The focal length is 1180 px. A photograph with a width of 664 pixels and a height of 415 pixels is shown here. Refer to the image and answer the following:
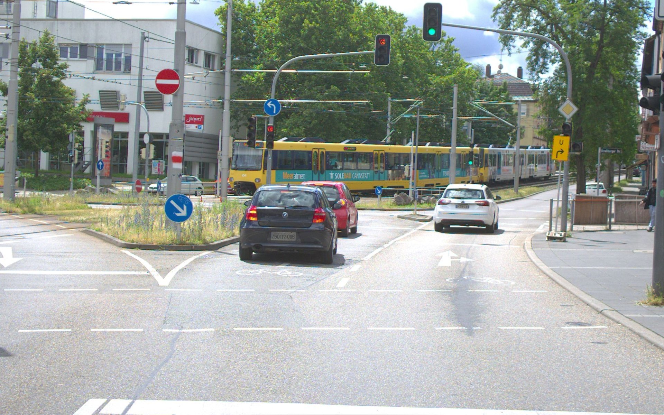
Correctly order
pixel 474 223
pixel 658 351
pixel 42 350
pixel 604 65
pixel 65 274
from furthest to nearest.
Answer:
1. pixel 604 65
2. pixel 474 223
3. pixel 65 274
4. pixel 658 351
5. pixel 42 350

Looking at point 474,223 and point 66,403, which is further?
point 474,223

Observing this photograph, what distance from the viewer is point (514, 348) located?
1115 centimetres

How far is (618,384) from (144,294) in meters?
7.40

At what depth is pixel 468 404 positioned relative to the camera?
825cm

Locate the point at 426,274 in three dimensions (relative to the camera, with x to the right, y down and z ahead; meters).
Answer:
(1.59, 1.16, 19.49)

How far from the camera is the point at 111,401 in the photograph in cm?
810

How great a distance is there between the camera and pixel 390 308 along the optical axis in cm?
1436

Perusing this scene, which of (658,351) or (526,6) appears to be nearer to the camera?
(658,351)

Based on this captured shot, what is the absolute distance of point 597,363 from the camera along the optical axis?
10366mm

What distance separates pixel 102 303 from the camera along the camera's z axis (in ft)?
46.3

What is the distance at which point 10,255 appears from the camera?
21.1m

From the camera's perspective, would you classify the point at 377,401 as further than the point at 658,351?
No

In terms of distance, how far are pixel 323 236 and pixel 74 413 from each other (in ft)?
44.1

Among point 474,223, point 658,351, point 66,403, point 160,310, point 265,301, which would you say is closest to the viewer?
point 66,403

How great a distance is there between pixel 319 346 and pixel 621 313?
4.69 metres

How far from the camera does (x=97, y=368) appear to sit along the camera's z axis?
31.0 ft

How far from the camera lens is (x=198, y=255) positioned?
2193 cm

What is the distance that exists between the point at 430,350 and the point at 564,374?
4.90ft

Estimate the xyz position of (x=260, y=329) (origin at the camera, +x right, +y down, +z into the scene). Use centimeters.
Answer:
(-70, 127, 1200)

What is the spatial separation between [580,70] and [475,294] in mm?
43030

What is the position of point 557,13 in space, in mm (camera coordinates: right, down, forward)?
(11411, -9449, 59426)

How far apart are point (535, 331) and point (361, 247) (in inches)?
568
